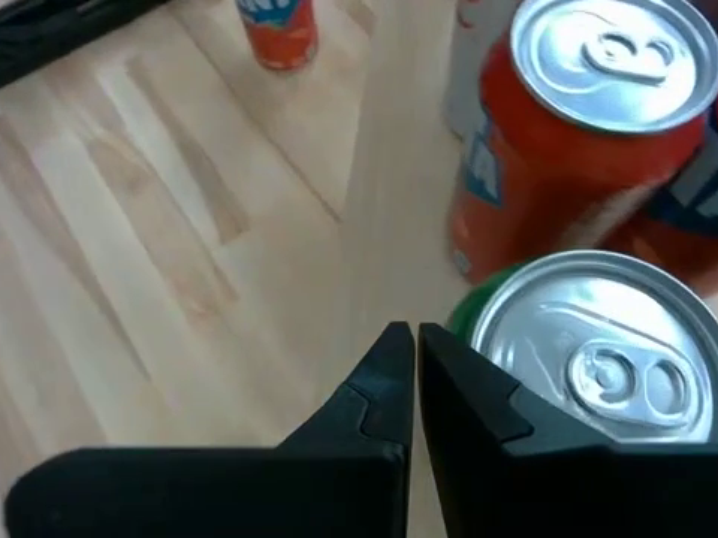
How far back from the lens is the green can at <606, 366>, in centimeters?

9.3

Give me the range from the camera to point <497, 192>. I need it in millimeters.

153

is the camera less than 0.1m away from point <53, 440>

No

